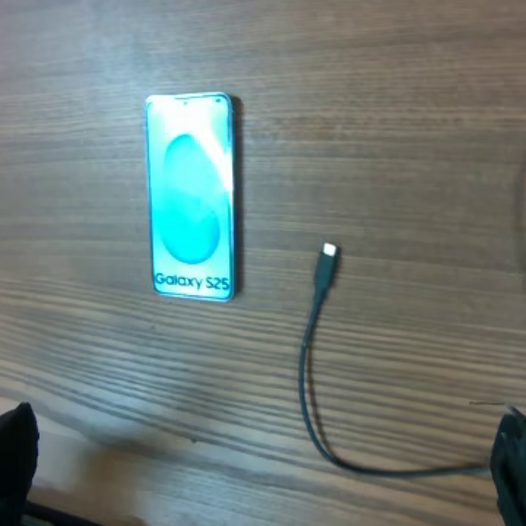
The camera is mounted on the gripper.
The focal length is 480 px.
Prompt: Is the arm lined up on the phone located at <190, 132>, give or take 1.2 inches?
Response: no

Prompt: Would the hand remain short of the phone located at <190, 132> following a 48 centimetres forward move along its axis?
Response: no

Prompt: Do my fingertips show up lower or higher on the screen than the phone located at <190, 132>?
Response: lower

